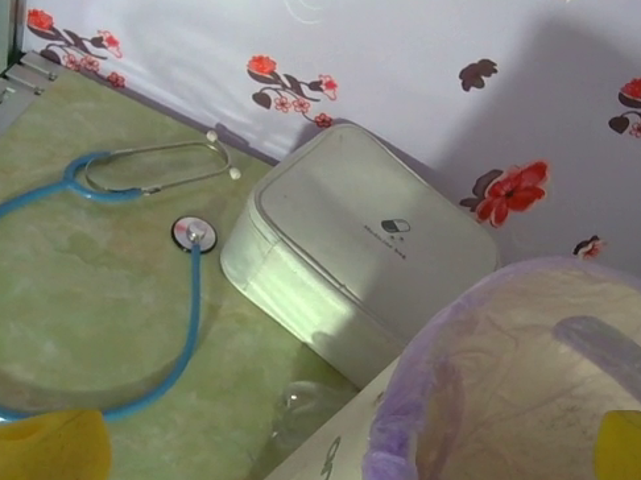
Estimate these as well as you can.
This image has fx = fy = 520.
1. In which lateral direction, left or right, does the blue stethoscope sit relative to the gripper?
left
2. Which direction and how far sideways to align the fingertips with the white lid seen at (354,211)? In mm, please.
1 millimetre to the right
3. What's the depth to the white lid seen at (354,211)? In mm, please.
526 millimetres
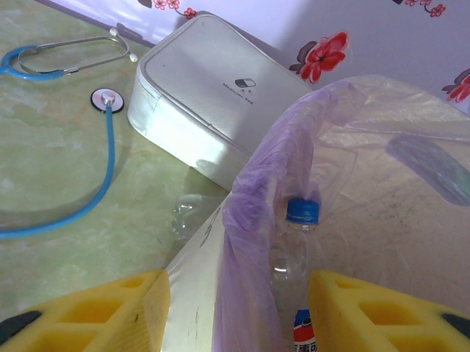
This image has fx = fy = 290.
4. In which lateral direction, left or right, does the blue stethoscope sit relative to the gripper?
left
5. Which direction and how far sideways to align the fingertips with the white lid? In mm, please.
49 millimetres to the left
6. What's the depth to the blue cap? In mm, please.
271 millimetres
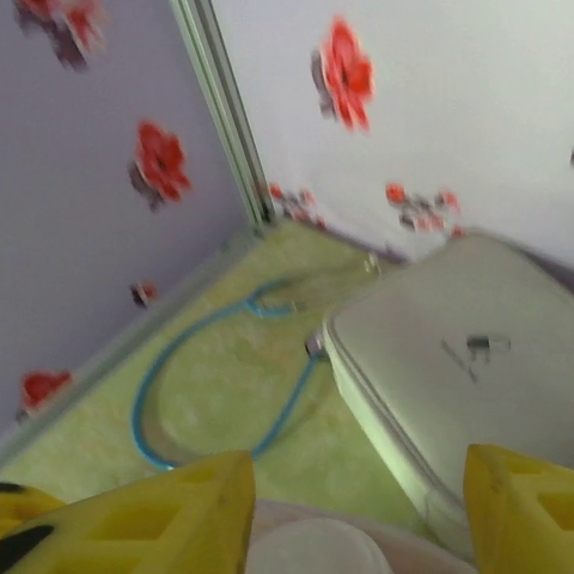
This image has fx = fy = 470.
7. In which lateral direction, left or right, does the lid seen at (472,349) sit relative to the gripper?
right
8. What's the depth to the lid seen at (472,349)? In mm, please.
430 millimetres
